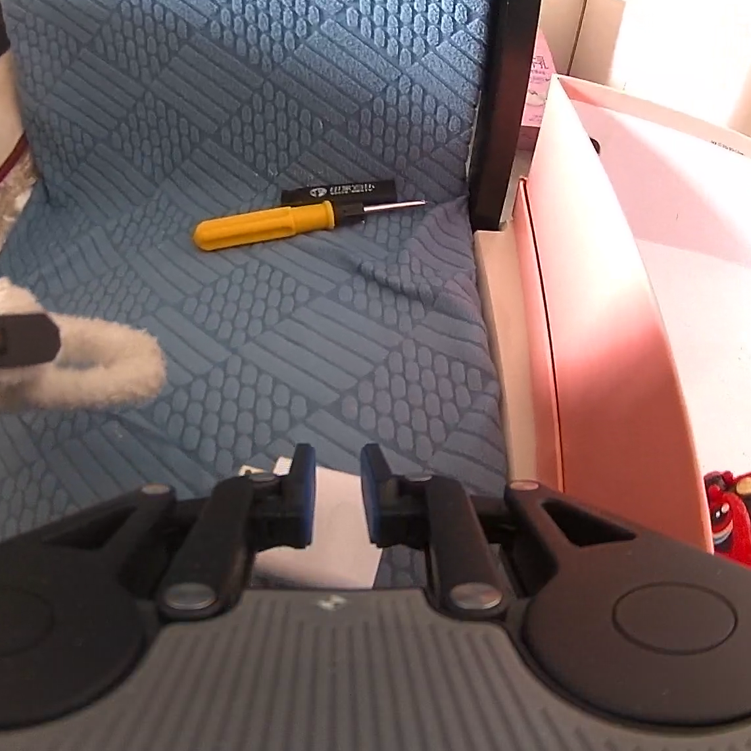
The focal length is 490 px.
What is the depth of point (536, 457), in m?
0.233
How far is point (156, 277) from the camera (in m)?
0.310
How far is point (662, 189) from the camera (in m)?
0.297
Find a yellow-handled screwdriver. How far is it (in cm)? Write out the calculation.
Pixel: (287, 221)
Edges: (193, 238), (392, 203)
Apparent size = √((392 − 193)² + (238 − 203)²) = 202 px
Physical size ≈ 14.4 cm
Depth = focal length × physical size / apparent size = 490 × 14.4 / 202 = 34.9 cm
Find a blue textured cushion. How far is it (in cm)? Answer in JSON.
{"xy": [193, 72], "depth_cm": 30.2}
